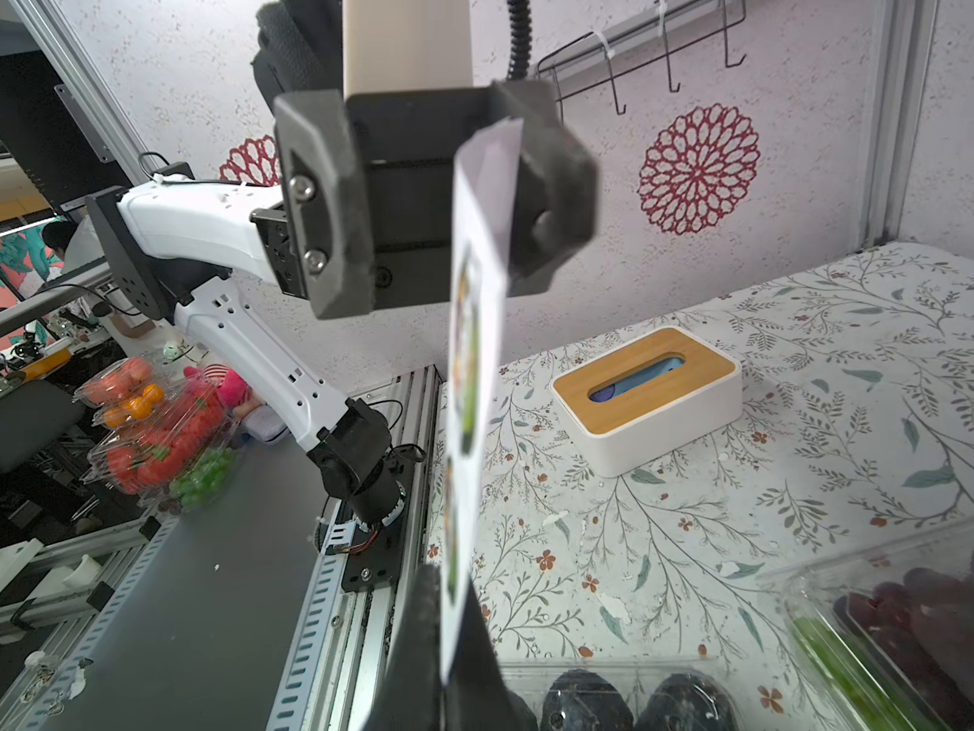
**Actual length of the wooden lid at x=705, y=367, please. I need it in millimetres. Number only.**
170

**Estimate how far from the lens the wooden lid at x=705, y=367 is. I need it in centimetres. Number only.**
45

